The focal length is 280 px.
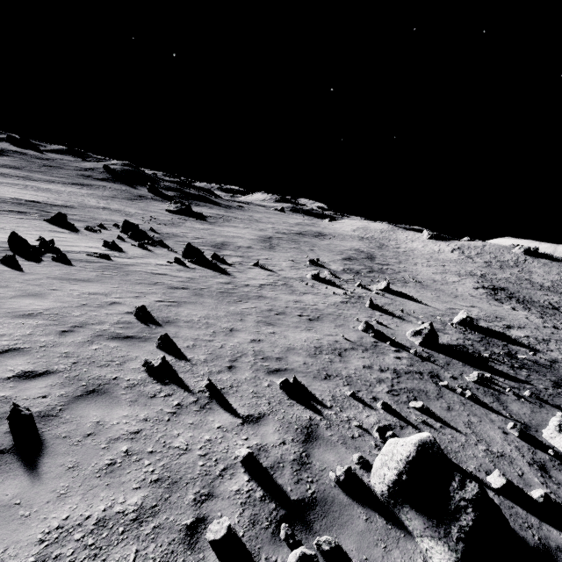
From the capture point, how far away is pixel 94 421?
4441mm

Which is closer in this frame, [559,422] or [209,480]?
[209,480]

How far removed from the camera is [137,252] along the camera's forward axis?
21.0 m

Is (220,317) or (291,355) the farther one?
(220,317)

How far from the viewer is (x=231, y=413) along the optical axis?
18.3 feet

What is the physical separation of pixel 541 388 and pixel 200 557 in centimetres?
1608

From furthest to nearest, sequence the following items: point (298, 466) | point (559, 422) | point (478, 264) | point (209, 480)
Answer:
1. point (478, 264)
2. point (559, 422)
3. point (298, 466)
4. point (209, 480)

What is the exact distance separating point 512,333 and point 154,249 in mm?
28907

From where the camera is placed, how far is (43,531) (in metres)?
2.88

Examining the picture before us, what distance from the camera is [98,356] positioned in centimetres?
625

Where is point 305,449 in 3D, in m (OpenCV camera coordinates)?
(0.44, 3.08, 5.14)

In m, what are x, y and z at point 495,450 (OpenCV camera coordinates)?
(5.46, 4.32, 7.15)

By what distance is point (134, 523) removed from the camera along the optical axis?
3.19m

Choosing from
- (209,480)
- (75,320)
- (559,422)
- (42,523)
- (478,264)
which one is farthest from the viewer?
(478,264)

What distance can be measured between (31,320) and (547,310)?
48.6m

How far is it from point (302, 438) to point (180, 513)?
8.45 feet

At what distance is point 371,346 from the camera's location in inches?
497

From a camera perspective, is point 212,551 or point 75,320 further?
point 75,320

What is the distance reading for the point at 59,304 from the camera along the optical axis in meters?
8.48

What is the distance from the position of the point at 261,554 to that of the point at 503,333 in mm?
24256

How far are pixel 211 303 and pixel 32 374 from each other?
25.1 ft

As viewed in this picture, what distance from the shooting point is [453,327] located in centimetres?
1925

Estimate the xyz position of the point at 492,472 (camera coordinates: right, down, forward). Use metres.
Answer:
(4.67, 4.25, 6.22)
